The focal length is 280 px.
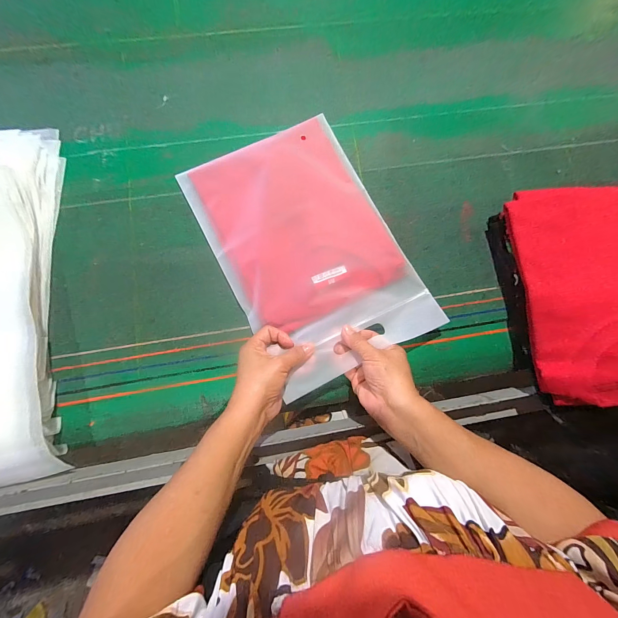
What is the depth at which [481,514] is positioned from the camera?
0.767ft

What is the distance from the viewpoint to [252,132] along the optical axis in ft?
1.486

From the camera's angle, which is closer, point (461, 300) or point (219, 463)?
point (219, 463)

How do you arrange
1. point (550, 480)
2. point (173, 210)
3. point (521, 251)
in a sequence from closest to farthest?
1. point (550, 480)
2. point (521, 251)
3. point (173, 210)

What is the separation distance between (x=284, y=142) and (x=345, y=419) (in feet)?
1.378

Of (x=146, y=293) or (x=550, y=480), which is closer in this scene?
(x=550, y=480)

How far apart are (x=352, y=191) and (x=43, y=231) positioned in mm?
448

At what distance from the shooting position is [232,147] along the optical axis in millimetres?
444

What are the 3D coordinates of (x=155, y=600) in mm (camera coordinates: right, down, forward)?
(-128, 244, 236)

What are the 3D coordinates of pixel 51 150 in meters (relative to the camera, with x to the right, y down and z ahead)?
(-0.392, -0.241, 0.429)

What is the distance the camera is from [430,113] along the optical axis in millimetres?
462

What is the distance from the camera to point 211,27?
47.1 cm

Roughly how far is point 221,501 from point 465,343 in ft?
1.212

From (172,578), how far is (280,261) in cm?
34.5

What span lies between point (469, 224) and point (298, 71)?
1.237ft

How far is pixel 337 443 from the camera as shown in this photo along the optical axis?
368mm

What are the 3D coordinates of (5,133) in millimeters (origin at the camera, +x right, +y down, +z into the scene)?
(-431, -249, 400)

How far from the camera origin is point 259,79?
0.464 metres

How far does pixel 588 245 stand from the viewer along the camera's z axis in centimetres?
35.7

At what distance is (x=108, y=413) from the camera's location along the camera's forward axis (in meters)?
0.378

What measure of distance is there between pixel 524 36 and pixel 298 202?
546mm

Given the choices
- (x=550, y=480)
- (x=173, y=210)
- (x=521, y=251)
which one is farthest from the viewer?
(x=173, y=210)

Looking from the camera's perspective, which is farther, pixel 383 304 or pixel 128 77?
pixel 128 77
